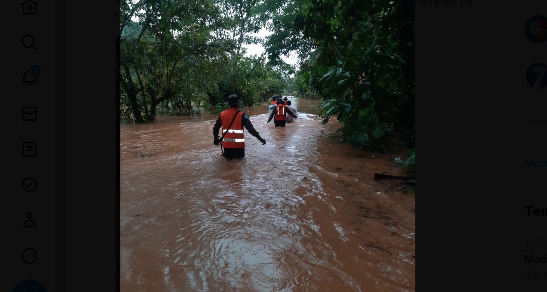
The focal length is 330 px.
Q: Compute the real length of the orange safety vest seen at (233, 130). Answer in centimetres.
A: 60.0
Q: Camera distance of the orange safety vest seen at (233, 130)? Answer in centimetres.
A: 493.4
